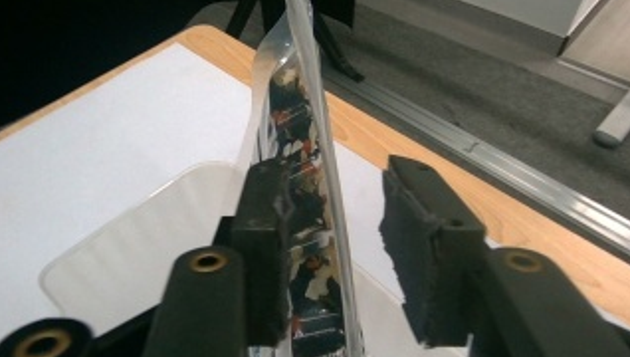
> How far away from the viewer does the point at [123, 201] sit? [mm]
364 mm
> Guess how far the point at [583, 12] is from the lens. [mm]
1465 mm
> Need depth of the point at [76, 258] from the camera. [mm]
235 mm
